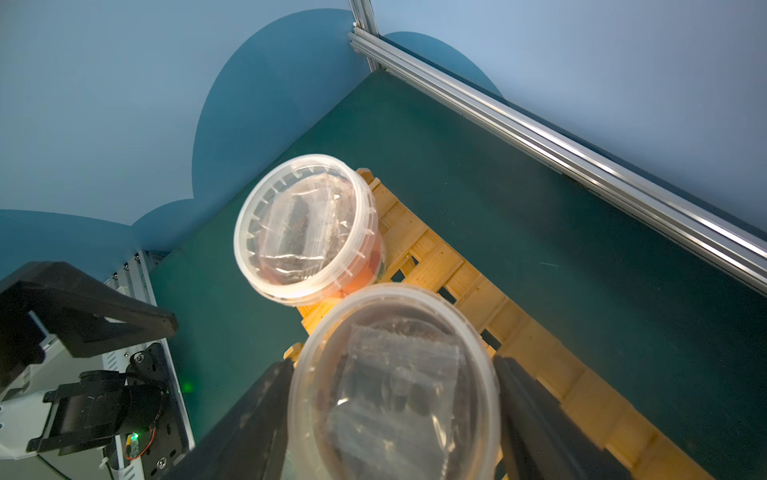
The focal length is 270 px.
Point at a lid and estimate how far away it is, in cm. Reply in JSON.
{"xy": [392, 407], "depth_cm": 8.6}
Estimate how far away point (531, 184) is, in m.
0.47
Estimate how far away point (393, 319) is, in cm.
10.1
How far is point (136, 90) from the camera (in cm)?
46.4
